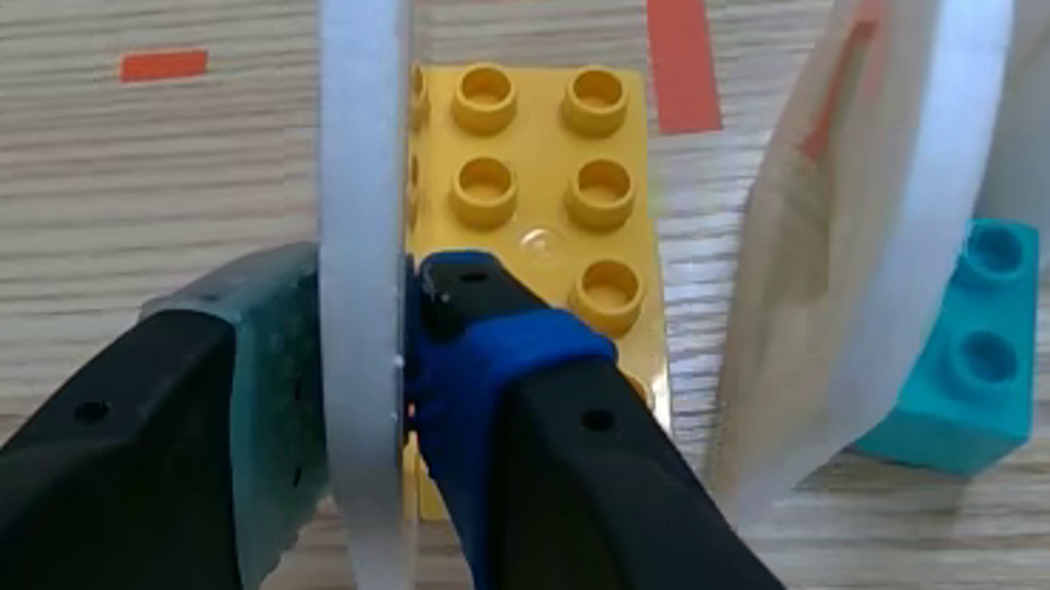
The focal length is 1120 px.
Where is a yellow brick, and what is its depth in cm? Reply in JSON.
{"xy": [526, 157], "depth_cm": 15.7}
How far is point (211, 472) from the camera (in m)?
0.093
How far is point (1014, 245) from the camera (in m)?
0.151
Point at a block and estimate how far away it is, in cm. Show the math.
Pixel: (960, 418)
Edge pixels: (928, 465), (1037, 260)
Size in the image = √((1037 - 928)² + (465 - 260)²) = 232 px
Actual size ≈ 3.2 cm
Depth = focal length × actual size / size in the image = 1120 × 3.2 / 232 = 15.4 cm
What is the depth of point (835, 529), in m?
0.159
